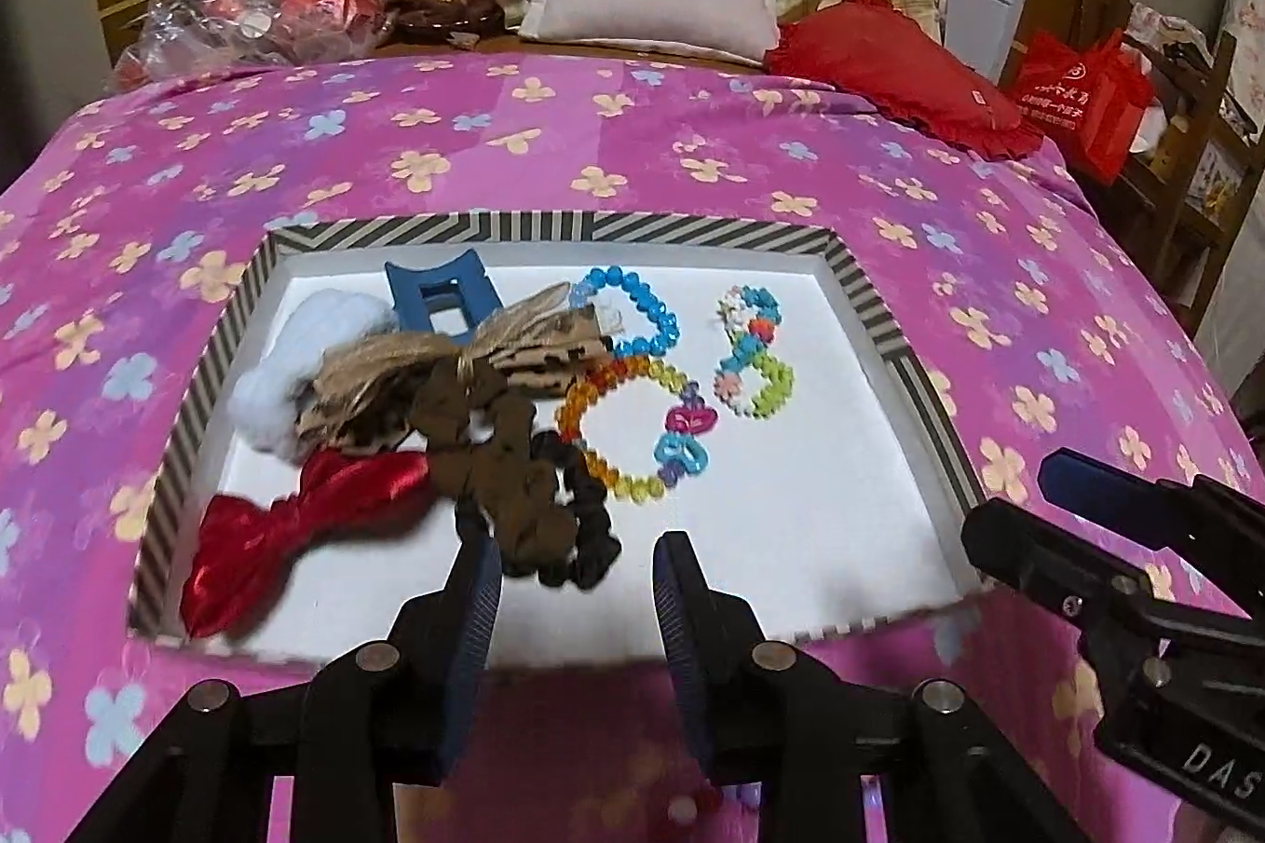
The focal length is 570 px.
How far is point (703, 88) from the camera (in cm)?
53.2
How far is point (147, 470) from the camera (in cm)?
21.7
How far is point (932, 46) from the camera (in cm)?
61.7
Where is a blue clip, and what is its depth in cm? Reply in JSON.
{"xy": [462, 286], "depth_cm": 27.0}
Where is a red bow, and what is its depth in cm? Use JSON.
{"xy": [244, 550], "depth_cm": 17.6}
